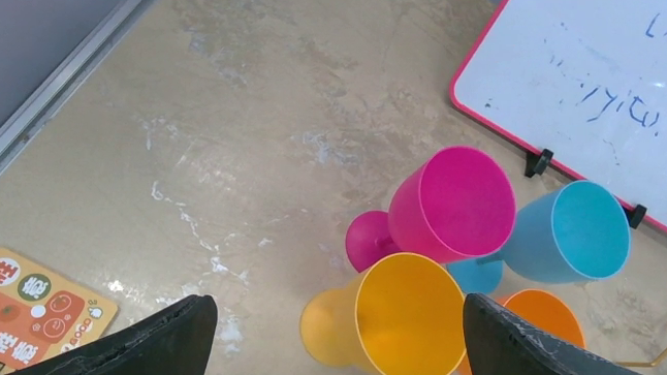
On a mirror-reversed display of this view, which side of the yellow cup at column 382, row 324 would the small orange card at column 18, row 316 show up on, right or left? right
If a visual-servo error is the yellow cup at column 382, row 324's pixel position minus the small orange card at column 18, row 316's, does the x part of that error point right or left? right
